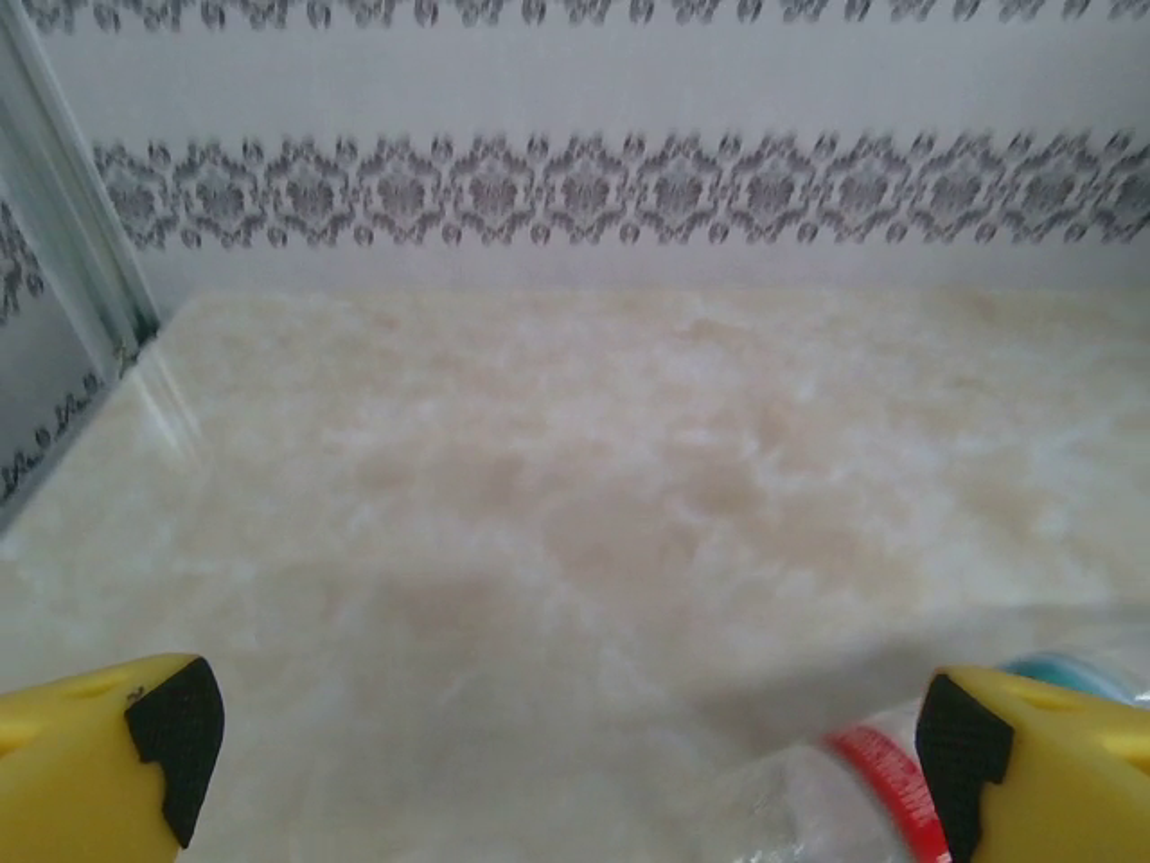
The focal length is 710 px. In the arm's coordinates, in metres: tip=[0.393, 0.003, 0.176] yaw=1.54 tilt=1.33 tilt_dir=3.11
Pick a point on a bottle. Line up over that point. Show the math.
Bottle: pixel (840, 799)
Spot straight below the gripper: below the image
Error right in the image ≈ 0.074 m
Error up in the image ≈ 0.033 m
Image right, in the arm's axes = (cos(yaw), sin(yaw)) = (cos(1.54), sin(1.54)) = (0.031, 1.000)
Image up, in the arm's axes = (-sin(yaw), cos(yaw)) = (-1.000, 0.031)
Move = error right * image right + error up * image up = 0.074 * (0.031, 1.000) + 0.033 * (-1.000, 0.031) = (-0.031, 0.075) m
New position = tip + move = (0.393, 0.003) + (-0.031, 0.075) = (0.362, 0.078) m
Distance to move = sqrt((-0.031)^2 + 0.075^2) = 0.081 m
Already lined up (within 0.02 m)? 0.081 >= 0.02, so no
